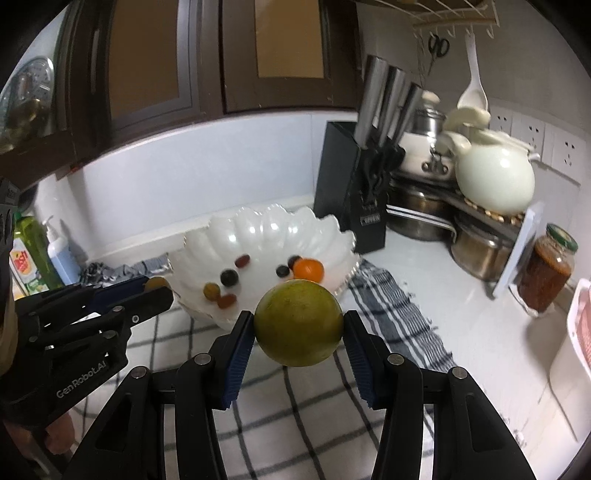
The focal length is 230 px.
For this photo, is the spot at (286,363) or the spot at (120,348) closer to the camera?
spot at (120,348)
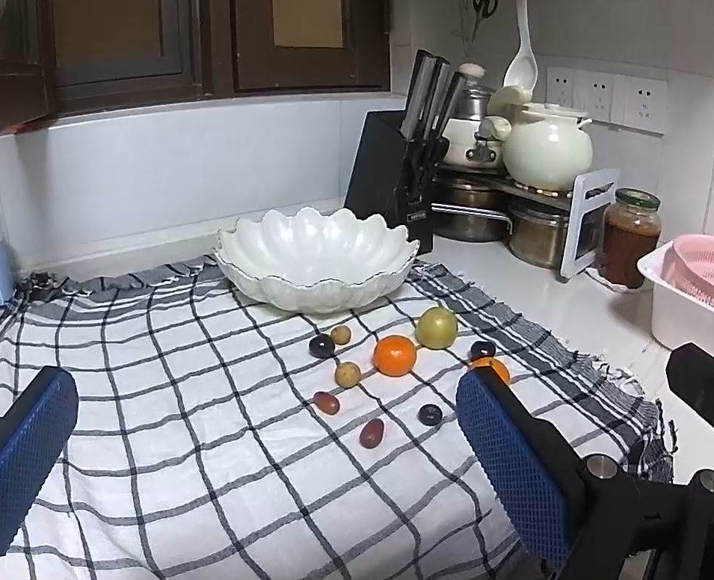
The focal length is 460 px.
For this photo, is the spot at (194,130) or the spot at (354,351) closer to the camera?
spot at (354,351)
